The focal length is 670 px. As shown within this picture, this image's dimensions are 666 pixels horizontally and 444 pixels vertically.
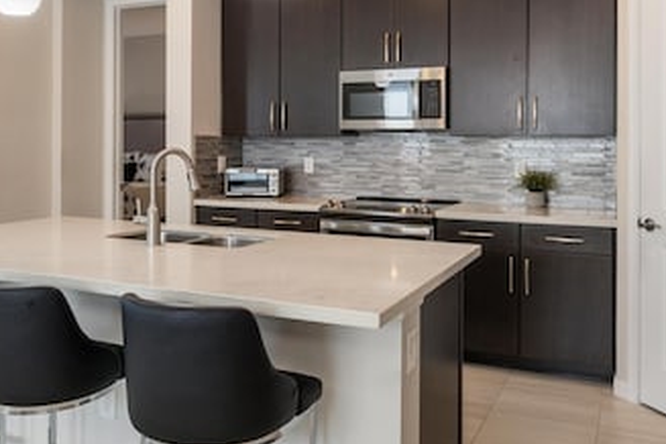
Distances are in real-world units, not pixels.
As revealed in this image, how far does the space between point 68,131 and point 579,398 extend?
4.01 metres

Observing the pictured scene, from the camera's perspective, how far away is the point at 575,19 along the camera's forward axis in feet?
12.3

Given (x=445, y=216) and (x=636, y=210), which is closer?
(x=636, y=210)

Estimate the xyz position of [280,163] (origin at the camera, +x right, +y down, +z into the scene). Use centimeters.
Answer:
(-40, -46, 510)

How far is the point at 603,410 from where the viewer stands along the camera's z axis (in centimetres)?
337

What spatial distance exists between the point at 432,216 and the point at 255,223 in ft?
4.09

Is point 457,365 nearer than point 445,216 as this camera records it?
Yes

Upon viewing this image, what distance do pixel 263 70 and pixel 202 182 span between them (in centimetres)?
92

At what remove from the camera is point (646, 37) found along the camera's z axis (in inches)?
123

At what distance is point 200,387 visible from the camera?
1671 mm

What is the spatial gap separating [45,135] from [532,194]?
3610 millimetres

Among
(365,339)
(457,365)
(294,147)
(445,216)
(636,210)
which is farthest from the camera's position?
(294,147)

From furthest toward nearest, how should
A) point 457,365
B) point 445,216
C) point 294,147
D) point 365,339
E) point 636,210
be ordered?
point 294,147
point 445,216
point 636,210
point 457,365
point 365,339

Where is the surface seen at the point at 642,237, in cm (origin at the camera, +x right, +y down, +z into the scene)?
(152, 6, 328)

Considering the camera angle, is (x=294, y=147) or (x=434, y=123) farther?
(x=294, y=147)

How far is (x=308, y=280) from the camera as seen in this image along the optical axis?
76.5 inches

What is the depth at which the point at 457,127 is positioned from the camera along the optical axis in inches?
164

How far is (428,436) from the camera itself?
7.54 feet

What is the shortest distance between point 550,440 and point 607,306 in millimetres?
889

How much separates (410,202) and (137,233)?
2.16 meters

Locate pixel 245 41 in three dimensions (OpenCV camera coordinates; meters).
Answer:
(-0.64, -1.32, 4.74)

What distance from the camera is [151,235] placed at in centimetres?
261

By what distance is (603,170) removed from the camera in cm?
409
